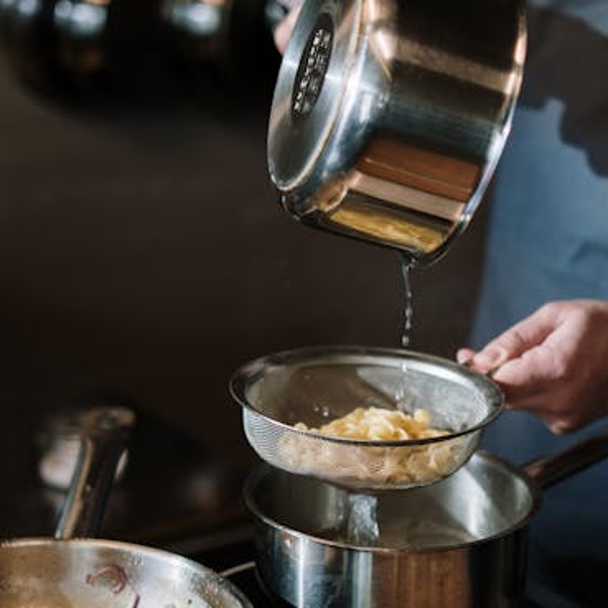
Can you tell how far the metal strainer at (350, 391) is from the camera? Reply in plain English. Answer: Roughly 4.5 ft from the viewpoint.
How much further away from here is the spot at pixel (14, 180) than the spot at pixel (117, 574)? Reply in plain English. Answer: My estimate is 1.9 ft.
Could you work out the distance between the metal strainer at (350, 391) and the saucepan at (417, 547)? Reply in plain English. Answer: Approximately 0.6 ft.
What's the depth to the saucepan at (417, 547)? Reply in plain English. Answer: 3.9 ft or so.
what depth is the spot at pixel (477, 391) at
Reply in plain English. Answer: I'd estimate 4.3 ft.
What's the camera depth reading for the spot at pixel (399, 386)? Reply in plain English. Answer: Roughly 4.5 ft.
